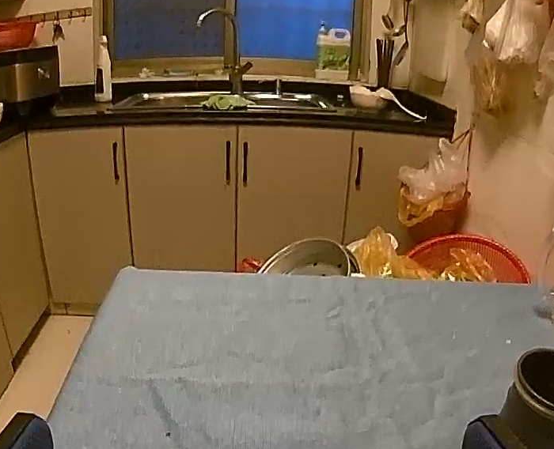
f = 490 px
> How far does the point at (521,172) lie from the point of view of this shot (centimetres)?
about 108.4 centimetres
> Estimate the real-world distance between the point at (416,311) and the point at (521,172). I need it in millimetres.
about 702 millimetres
